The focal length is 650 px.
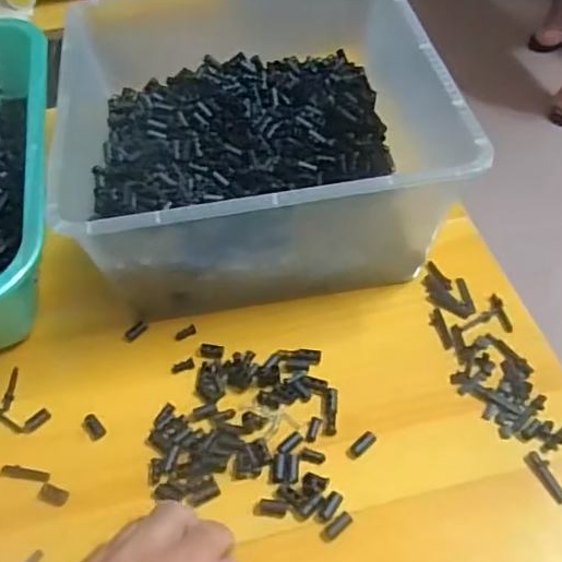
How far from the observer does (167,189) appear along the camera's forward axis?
545 millimetres

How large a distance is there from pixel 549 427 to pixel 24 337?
0.407m

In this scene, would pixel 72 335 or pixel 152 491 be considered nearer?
pixel 152 491

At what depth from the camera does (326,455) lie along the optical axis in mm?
454

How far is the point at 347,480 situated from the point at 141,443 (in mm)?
149

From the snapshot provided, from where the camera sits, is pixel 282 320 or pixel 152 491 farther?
pixel 282 320

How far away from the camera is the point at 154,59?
2.071ft

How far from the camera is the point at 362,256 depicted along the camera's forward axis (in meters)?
0.523

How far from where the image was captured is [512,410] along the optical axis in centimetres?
47.1

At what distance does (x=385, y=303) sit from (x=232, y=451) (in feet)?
0.575

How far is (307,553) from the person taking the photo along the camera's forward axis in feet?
1.370

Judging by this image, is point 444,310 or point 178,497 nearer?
point 178,497

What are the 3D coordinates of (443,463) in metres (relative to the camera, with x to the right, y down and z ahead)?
(0.111, 0.125, 0.452)

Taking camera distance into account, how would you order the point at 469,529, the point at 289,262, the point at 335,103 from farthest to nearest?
the point at 335,103
the point at 289,262
the point at 469,529

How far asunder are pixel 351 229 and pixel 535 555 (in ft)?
0.833

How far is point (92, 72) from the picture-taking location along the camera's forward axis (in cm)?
58.3

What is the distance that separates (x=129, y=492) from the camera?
1.457ft

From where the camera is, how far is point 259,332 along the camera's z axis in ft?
1.694

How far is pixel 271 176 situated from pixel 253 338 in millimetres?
163

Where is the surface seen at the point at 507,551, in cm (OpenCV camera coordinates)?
(14.3, 17.1, 42.0)

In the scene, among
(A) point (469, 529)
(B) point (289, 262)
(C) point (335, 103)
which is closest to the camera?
(A) point (469, 529)

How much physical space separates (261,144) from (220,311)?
0.170 meters

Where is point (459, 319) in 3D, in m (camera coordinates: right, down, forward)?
(0.141, 0.030, 0.519)
